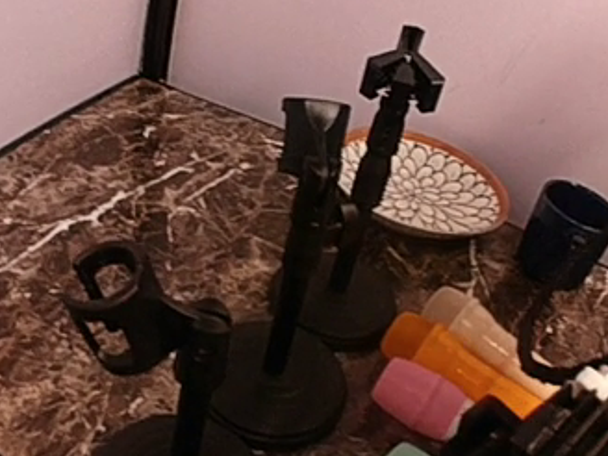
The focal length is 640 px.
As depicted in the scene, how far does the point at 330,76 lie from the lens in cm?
80.2

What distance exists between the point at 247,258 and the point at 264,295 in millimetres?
49

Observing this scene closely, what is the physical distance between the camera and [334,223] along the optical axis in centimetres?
37.2

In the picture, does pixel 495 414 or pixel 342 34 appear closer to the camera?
pixel 495 414

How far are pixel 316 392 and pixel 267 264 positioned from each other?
15.8cm

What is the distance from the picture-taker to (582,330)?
580 millimetres

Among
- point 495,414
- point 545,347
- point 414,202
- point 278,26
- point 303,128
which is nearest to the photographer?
point 495,414

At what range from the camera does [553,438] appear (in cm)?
12.3

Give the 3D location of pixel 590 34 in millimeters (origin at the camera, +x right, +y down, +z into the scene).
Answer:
(313, -222, 638)

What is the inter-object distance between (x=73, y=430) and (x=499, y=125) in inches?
22.94

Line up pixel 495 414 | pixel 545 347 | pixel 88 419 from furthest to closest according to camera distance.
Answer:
pixel 545 347
pixel 88 419
pixel 495 414

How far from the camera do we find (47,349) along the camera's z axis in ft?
1.434

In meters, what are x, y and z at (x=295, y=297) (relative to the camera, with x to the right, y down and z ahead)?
(-0.005, 0.043, 0.393)

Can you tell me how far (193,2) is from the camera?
830mm

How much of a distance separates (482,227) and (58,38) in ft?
1.705

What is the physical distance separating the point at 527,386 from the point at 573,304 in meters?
0.191

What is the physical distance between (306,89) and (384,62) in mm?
438

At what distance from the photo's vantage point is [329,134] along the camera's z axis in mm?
364

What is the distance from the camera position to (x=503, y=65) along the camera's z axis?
701 millimetres

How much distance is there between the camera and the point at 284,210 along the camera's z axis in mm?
637

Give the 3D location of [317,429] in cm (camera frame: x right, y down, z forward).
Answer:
(0.8, 13.5, 41.5)

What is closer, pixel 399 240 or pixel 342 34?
pixel 399 240

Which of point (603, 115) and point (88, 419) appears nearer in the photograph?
point (88, 419)
